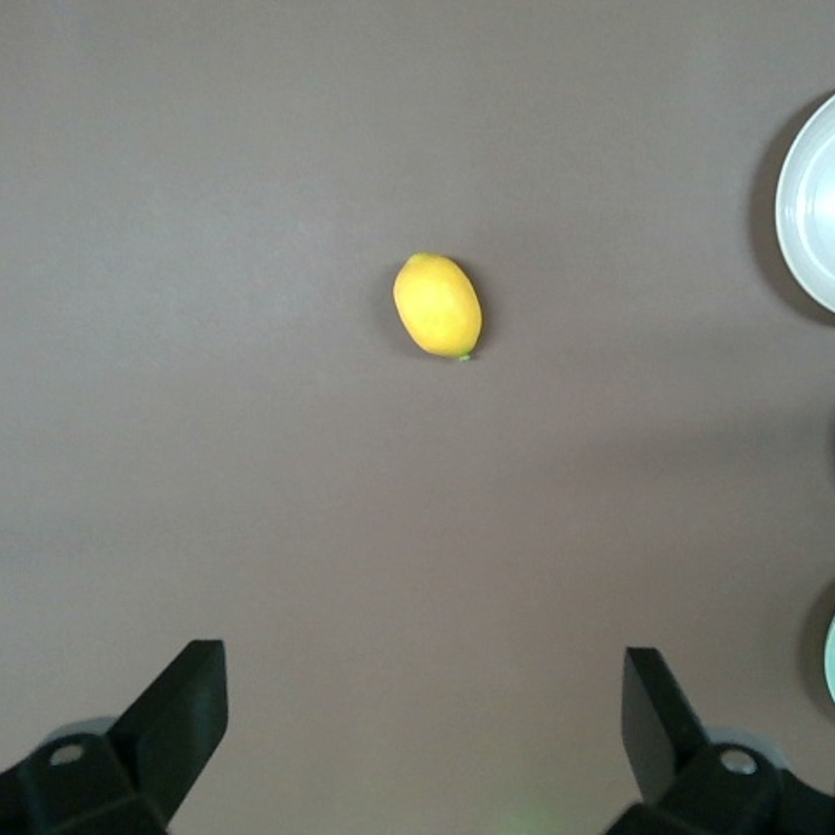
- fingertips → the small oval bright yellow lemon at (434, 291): 39.2 centimeters
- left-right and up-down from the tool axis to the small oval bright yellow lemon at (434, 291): left 1.7 centimeters / up 13.3 centimeters
